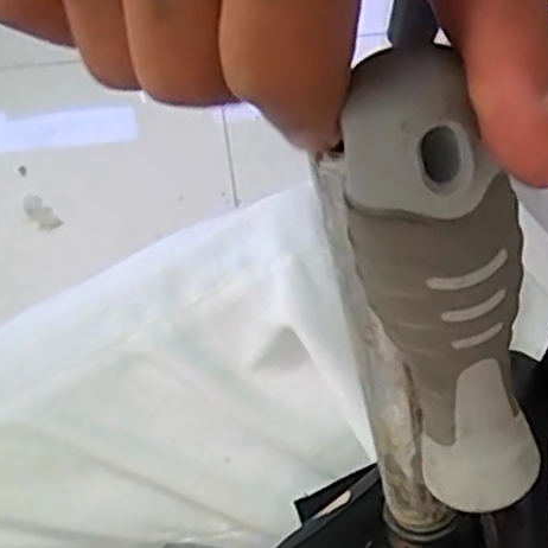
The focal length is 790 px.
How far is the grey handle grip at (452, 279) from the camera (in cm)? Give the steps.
Endpoints: (406, 47), (479, 514)
Real span ≈ 9.9 cm
Span in pixels = √((479 - 406)² + (514 - 47)²) = 473 px
Depth = focal length · real span / span in pixels = 790 · 9.9 / 473 = 16.5 cm
